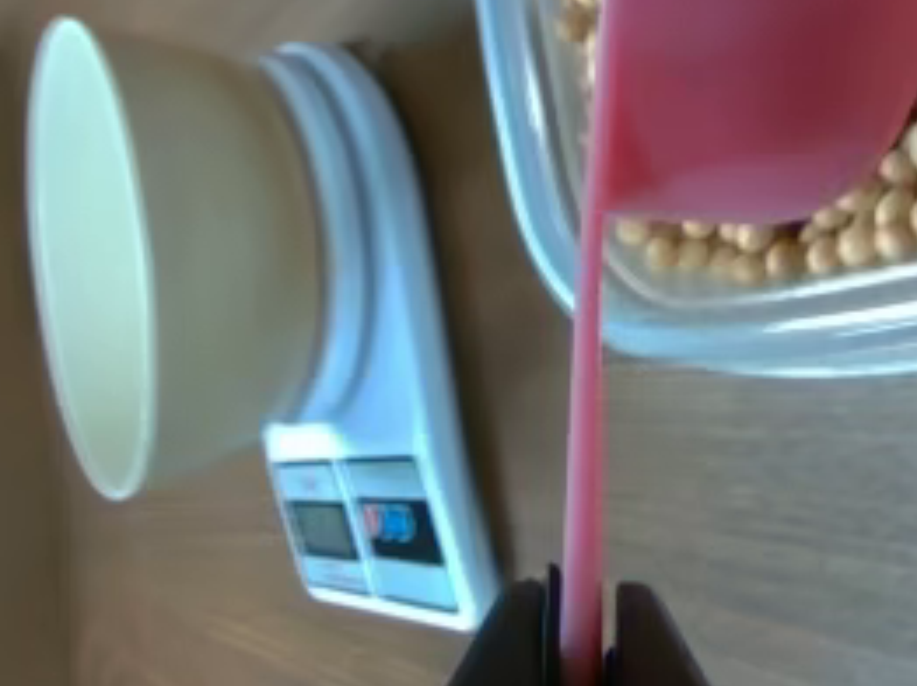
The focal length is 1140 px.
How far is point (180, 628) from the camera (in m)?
0.73
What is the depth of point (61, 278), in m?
0.46
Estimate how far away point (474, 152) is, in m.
0.37
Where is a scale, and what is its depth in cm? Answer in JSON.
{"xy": [365, 453], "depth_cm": 41.0}
